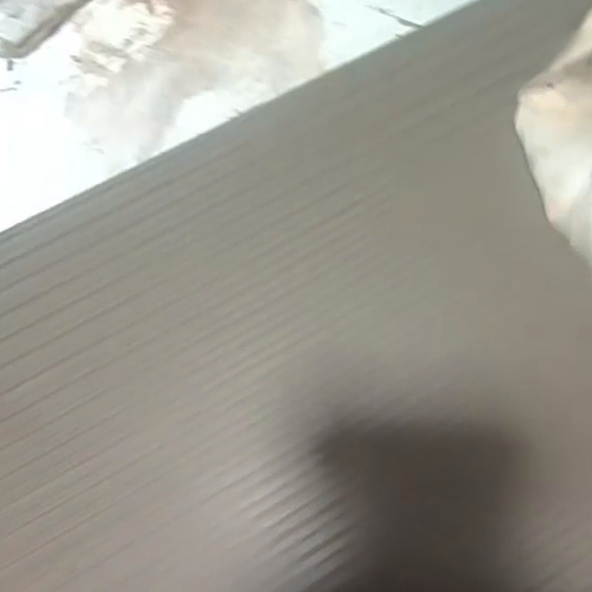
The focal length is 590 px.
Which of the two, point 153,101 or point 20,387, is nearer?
point 20,387

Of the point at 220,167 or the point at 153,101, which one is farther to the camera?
the point at 153,101

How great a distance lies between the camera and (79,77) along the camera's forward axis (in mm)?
505

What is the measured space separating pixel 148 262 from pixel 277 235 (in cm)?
8.3

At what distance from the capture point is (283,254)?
37.3cm

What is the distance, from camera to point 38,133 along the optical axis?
19.19 inches

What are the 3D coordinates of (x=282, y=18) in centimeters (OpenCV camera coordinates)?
(-1.0, -23.2, 51.6)

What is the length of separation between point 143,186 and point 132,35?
0.194 m

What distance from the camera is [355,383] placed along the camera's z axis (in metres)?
0.345

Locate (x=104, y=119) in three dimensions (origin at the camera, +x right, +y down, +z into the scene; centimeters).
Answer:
(-15.1, -13.9, 49.1)

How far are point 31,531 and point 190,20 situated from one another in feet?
1.355

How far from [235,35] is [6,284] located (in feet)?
0.917

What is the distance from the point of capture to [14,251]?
1.258 ft

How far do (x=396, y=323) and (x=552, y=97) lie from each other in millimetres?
185

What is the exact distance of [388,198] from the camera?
15.13 inches

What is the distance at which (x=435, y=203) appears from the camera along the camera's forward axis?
0.379m

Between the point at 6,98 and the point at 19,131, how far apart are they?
3.4 centimetres

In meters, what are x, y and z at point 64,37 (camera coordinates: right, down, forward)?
(-0.189, -0.211, 0.517)

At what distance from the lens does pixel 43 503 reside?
33.6 centimetres

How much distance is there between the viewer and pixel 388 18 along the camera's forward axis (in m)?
0.517
